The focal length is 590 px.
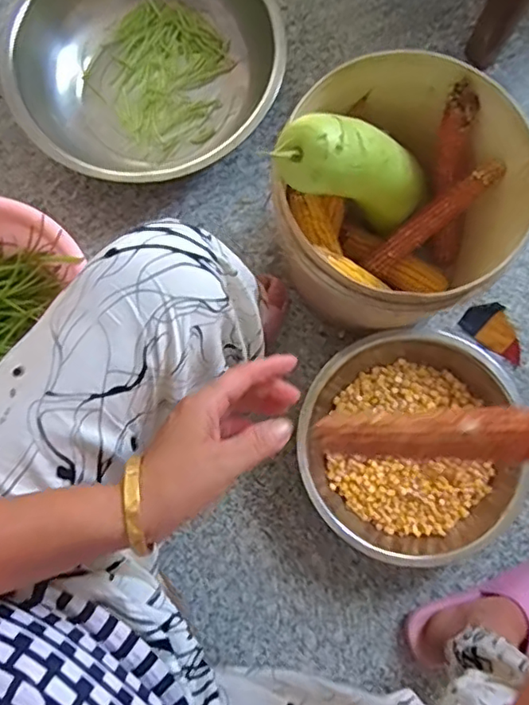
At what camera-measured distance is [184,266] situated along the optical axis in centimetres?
37.6

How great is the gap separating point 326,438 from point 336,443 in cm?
1.1

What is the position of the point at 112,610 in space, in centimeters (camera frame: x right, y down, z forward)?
(-10.3, 17.5, 40.2)

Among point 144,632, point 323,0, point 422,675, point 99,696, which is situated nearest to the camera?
point 99,696

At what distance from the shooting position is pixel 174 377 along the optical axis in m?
0.390

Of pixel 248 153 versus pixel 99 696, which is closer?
pixel 99 696

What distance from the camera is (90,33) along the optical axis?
901 mm

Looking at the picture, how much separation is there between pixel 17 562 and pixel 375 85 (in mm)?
579

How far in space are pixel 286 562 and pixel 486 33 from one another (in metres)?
0.771

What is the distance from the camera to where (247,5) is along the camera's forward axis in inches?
30.84

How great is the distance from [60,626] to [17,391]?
0.486 ft

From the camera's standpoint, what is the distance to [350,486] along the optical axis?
2.495 feet

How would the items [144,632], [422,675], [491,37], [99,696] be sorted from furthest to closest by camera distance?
[491,37] → [422,675] → [144,632] → [99,696]

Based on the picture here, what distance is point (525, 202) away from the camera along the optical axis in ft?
1.959

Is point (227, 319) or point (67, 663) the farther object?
point (227, 319)

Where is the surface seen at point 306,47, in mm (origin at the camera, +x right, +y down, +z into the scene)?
(64, -464, 899)

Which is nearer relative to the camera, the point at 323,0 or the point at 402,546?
the point at 402,546

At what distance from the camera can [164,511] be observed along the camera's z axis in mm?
340

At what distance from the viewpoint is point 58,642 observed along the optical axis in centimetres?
35.1

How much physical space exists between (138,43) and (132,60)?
2.7 cm

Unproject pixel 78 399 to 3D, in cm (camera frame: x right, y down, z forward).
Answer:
(-11.5, 2.9, 36.7)

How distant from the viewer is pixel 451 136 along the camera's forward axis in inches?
25.18

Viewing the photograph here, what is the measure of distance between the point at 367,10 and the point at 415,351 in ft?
1.772
